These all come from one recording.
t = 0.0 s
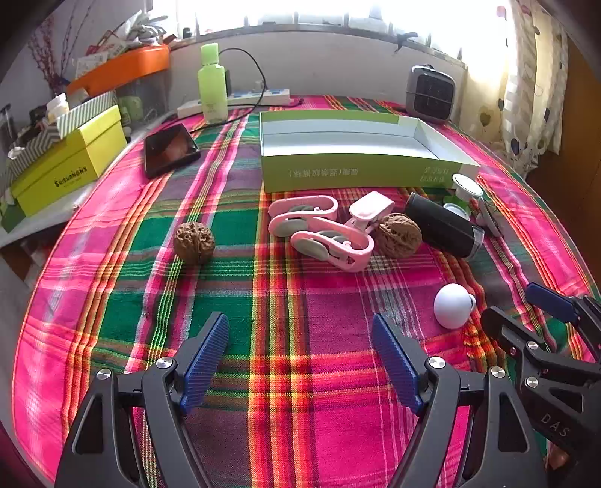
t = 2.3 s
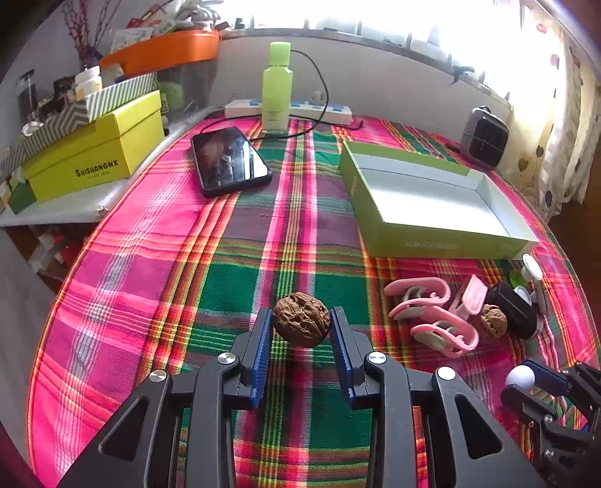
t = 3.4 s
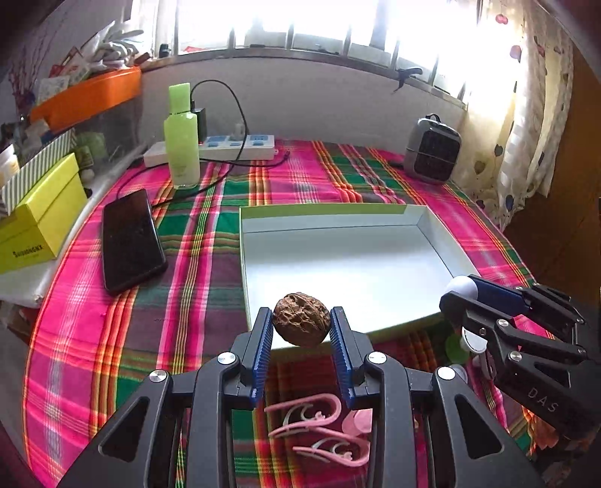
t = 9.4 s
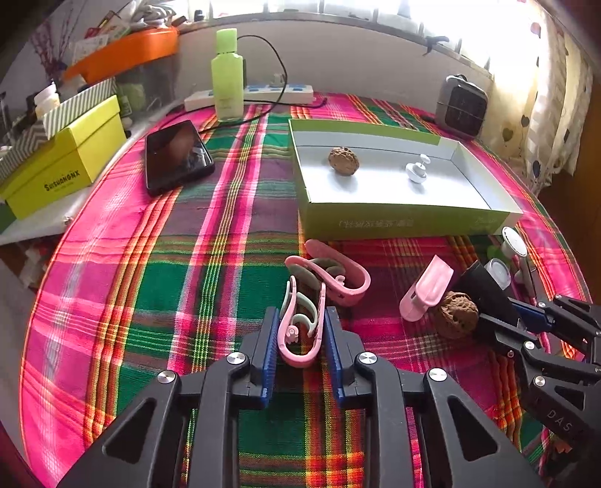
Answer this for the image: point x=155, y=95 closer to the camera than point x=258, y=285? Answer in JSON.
{"estimate": false}
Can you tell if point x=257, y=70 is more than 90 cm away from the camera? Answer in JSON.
{"estimate": false}
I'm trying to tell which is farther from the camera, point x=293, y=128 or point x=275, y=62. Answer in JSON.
{"estimate": "point x=275, y=62"}
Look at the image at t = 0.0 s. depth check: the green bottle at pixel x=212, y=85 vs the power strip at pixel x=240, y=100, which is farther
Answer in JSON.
{"estimate": "power strip"}
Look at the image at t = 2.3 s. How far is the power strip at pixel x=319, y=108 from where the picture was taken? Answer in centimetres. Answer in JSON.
{"estimate_cm": 39.0}
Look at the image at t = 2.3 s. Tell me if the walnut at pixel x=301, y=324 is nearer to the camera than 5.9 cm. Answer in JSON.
{"estimate": false}
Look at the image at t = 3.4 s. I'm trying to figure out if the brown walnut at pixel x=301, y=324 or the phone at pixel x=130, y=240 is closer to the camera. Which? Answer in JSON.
{"estimate": "brown walnut"}
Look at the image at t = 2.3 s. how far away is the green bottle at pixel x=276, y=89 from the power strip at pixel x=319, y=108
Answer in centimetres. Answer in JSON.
{"estimate_cm": 14.3}
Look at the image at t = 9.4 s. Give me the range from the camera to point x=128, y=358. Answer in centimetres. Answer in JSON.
{"estimate_cm": 10.3}
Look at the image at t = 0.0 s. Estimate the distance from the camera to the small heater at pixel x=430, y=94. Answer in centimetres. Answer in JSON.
{"estimate_cm": 35.6}
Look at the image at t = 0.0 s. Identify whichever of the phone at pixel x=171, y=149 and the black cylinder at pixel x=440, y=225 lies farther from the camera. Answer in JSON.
{"estimate": "phone"}
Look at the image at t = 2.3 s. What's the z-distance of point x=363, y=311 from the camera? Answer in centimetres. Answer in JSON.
{"estimate_cm": 14.4}
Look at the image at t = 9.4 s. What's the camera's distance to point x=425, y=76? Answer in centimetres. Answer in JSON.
{"estimate_cm": 43.8}
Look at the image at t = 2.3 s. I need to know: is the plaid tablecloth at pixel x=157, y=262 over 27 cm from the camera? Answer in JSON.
{"estimate": false}
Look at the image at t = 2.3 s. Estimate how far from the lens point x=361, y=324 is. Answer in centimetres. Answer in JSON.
{"estimate_cm": 13.8}
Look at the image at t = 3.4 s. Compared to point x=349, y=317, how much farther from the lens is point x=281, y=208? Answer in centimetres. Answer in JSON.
{"estimate_cm": 4.2}
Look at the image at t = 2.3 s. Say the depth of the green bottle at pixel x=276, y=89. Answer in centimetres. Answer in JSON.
{"estimate_cm": 27.6}
